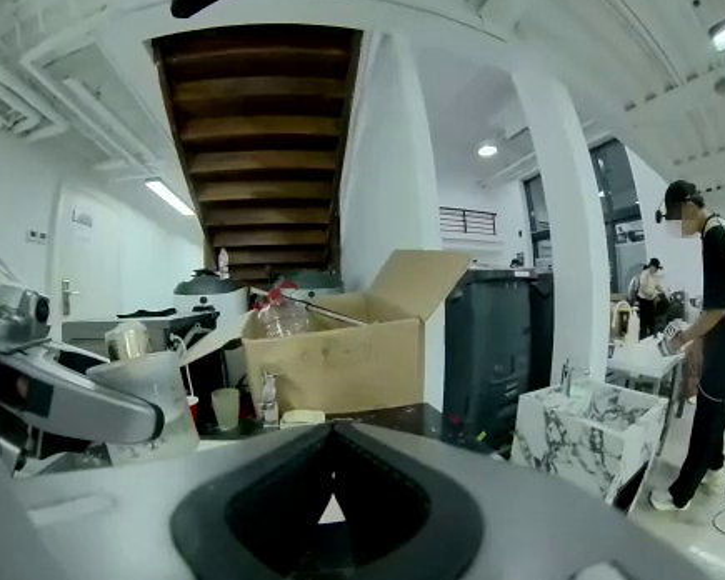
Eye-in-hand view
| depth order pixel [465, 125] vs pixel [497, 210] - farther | pixel [497, 210] |
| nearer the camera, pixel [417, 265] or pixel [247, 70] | pixel [417, 265] |
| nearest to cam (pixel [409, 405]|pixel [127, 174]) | pixel [409, 405] |
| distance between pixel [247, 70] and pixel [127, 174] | 6.3 feet |
